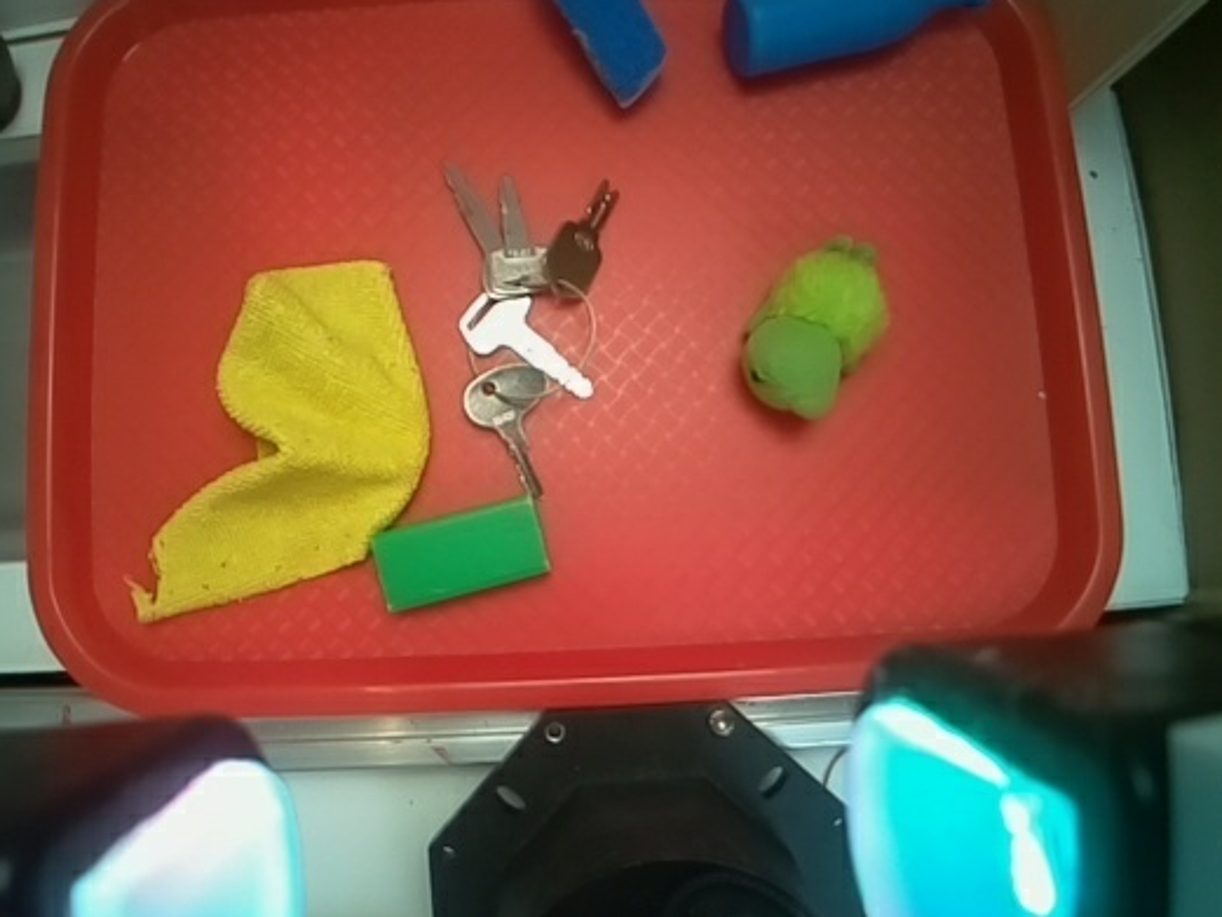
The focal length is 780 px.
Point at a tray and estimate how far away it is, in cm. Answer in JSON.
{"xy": [571, 669], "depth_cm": 30.3}
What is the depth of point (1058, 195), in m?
0.32
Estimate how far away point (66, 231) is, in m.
0.32
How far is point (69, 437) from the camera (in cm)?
31.1
